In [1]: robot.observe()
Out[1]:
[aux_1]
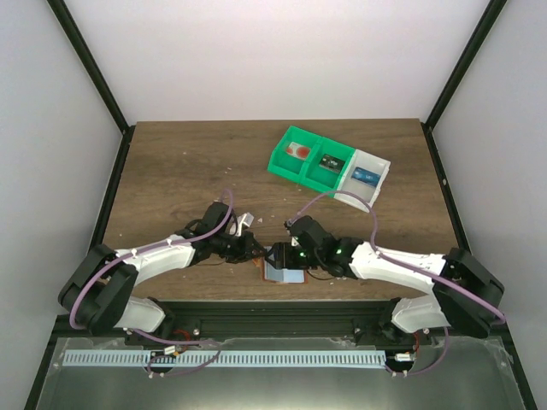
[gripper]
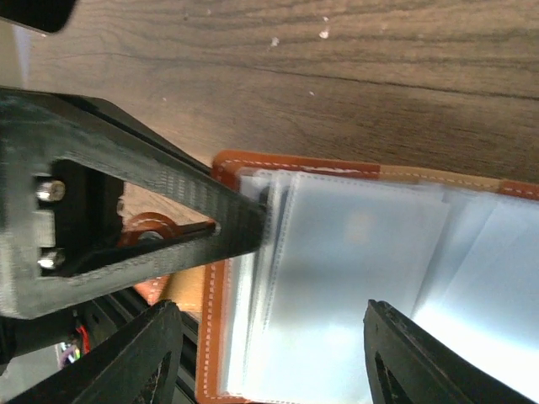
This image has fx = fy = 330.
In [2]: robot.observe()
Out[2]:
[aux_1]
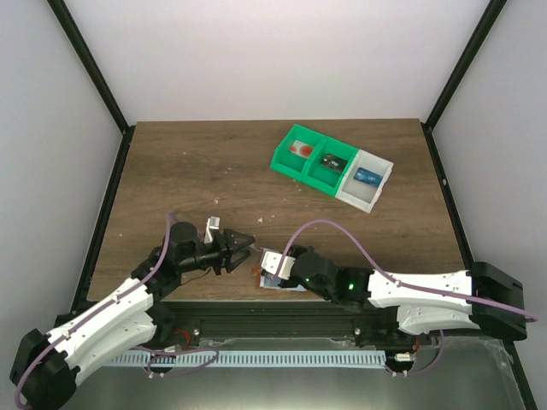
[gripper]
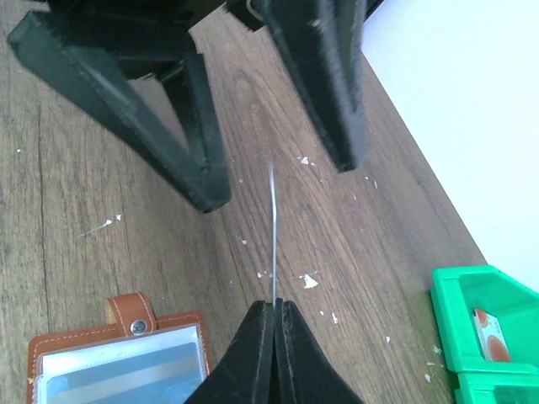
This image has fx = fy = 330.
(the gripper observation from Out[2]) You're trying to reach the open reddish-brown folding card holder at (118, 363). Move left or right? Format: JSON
{"value": "left"}
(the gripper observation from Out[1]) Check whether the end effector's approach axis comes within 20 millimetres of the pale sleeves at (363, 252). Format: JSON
{"value": false}
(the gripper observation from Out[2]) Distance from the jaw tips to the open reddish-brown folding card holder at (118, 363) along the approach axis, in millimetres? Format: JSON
{"value_mm": 61}
